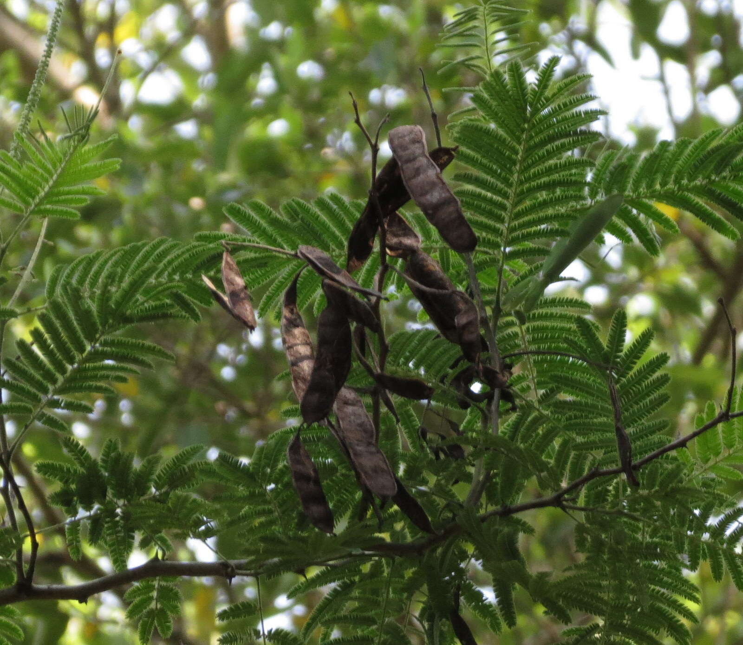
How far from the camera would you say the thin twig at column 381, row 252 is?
The thin twig at column 381, row 252 sits about 76.8 centimetres away.
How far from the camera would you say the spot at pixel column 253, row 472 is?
The spot at pixel column 253, row 472 sits about 84.8 centimetres away.
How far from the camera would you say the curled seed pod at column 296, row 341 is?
The curled seed pod at column 296, row 341 sits about 78.5 centimetres away.
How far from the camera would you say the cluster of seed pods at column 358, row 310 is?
The cluster of seed pods at column 358, row 310 sits about 74.5 centimetres away.
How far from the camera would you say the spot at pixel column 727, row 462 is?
The spot at pixel column 727, row 462 sits about 86.7 centimetres away.
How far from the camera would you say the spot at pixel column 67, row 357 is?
The spot at pixel column 67, row 357 sits about 89.9 centimetres away.
